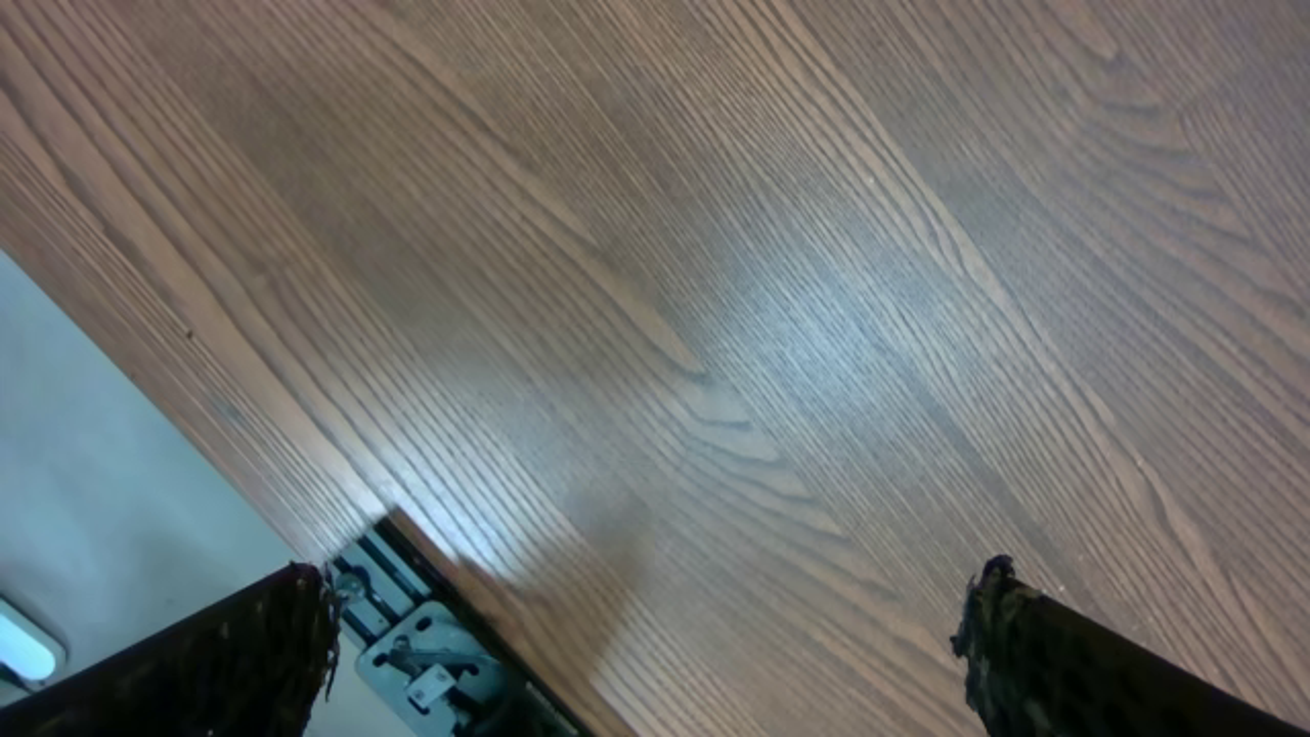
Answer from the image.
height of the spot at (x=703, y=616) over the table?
approx. 0.0 centimeters

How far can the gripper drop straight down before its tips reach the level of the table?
approx. 29.4 centimeters

